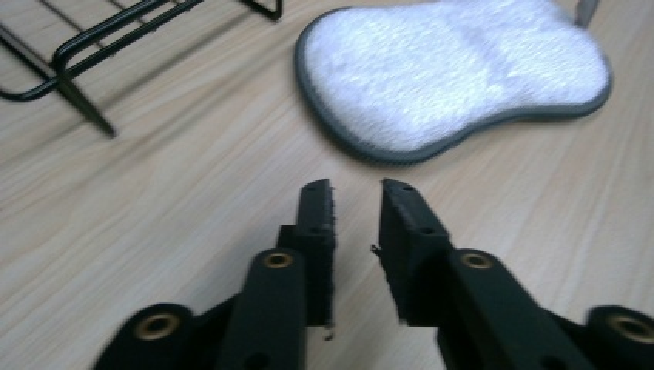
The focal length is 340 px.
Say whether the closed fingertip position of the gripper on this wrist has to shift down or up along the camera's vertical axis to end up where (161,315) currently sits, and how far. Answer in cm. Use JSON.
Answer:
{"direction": "down", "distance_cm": 1.7}

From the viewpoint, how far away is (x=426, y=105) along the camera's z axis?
0.147m

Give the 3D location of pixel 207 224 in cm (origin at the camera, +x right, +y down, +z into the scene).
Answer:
(-4.6, 1.6, 13.0)

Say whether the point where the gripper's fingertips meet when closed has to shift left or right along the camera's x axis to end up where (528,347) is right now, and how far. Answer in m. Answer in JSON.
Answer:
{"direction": "right", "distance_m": 0.019}

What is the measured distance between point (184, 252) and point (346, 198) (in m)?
0.066

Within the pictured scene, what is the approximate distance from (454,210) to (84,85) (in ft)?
0.584

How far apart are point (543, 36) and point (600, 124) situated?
0.182ft

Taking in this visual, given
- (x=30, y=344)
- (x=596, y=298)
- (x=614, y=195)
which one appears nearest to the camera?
(x=30, y=344)

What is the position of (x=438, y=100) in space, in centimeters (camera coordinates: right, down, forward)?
(5.1, -3.7, 14.8)

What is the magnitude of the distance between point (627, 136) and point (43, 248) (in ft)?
0.884

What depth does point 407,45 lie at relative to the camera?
161mm

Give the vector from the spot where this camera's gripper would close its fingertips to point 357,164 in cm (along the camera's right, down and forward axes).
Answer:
(0.3, -1.6, 3.7)

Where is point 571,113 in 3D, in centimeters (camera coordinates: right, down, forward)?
(12.3, -3.6, 16.6)

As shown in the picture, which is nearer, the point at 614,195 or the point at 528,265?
the point at 528,265

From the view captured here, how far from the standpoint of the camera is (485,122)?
15.2 cm

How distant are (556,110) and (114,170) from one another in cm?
20.4

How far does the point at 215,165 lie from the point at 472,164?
116 mm

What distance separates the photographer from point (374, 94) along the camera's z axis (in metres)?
0.147

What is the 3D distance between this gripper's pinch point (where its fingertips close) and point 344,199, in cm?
2.8

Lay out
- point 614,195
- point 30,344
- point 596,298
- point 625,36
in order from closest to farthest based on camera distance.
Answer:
point 30,344 → point 596,298 → point 614,195 → point 625,36

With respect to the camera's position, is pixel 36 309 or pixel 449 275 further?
pixel 36 309

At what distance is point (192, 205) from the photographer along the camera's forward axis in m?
0.132

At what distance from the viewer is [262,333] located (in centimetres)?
5.2

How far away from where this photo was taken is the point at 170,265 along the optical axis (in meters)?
0.121

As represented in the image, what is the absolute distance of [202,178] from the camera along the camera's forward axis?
13.9 centimetres

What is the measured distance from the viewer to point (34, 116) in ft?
0.474

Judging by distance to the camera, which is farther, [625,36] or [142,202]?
[625,36]
